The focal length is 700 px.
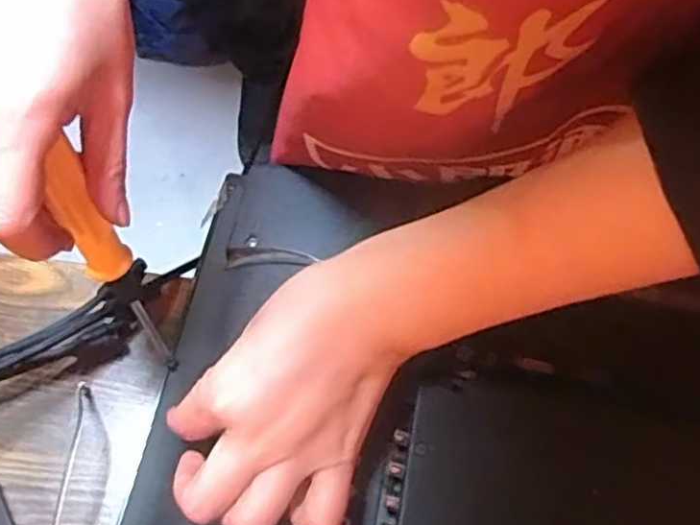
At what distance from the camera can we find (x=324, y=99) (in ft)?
0.956

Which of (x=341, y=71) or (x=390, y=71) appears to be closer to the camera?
(x=390, y=71)

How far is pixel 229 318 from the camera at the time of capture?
1.226 feet

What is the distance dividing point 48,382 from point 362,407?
0.625 ft

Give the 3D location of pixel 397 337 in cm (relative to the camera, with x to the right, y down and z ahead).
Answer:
(1.7, 2.9, 27.8)

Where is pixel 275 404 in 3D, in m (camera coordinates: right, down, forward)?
(-0.029, 0.053, 0.266)

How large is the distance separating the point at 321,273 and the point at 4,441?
0.209 metres

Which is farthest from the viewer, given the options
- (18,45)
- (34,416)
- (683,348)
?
(34,416)

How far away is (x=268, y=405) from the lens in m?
0.266

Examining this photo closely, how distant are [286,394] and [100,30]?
5.95 inches

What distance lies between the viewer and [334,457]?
0.280 meters

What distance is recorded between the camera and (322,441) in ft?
0.912

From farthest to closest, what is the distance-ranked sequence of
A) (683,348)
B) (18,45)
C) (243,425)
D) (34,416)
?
(34,416)
(683,348)
(243,425)
(18,45)

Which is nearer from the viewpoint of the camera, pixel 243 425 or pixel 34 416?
pixel 243 425

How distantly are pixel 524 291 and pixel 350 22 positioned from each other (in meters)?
0.113

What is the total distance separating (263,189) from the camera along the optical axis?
15.10 inches

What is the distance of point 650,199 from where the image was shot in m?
0.221

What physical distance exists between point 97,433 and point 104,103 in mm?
194

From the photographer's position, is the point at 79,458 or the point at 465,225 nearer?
the point at 465,225

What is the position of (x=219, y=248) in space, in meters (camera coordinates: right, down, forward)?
(-0.076, -0.009, 0.396)

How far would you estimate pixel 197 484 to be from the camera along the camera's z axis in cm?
27.2

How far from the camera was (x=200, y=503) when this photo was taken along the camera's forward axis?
0.272 metres

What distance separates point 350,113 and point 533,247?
9.7cm
